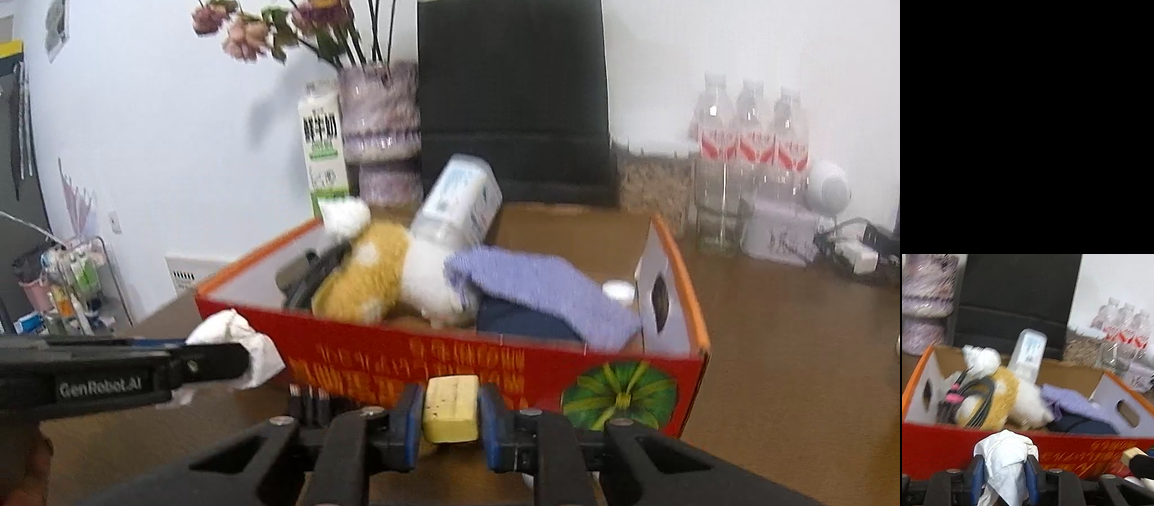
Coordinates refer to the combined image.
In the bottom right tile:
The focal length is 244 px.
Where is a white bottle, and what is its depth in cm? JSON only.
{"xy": [1028, 355], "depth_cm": 33.8}
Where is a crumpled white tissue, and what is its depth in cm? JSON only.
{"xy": [1006, 462], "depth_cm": 14.0}
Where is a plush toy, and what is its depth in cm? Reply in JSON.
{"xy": [1007, 400], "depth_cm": 29.6}
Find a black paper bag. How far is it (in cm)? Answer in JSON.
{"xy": [1017, 296], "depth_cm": 50.7}
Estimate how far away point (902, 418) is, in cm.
19.4
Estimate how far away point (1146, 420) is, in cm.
31.9
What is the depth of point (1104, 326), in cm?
61.1
